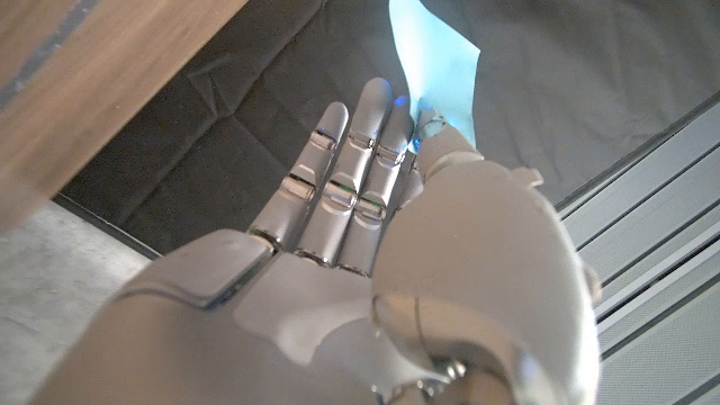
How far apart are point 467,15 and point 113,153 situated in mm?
784

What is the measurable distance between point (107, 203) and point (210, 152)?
25.8 cm

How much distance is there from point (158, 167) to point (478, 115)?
74.1 centimetres

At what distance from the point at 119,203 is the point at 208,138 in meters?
0.250

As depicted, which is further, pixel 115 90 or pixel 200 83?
pixel 200 83

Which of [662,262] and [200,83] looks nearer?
[200,83]

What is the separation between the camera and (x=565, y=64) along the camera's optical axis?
1.925 ft

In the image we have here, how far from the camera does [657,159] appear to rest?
70.9 centimetres

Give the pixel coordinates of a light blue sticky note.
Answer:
(434, 65)

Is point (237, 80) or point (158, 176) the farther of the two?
point (158, 176)

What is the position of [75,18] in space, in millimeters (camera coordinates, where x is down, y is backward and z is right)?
(-168, -237, -273)

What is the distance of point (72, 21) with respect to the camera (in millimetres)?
237

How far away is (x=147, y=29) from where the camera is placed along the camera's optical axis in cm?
32.0

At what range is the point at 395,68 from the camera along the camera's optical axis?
1.762 feet

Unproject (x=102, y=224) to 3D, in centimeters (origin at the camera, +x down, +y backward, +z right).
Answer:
(2.7, -57.1, -59.8)

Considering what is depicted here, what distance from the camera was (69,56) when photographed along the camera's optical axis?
0.868 feet

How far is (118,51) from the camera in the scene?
1.024 ft

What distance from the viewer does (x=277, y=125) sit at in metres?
0.549
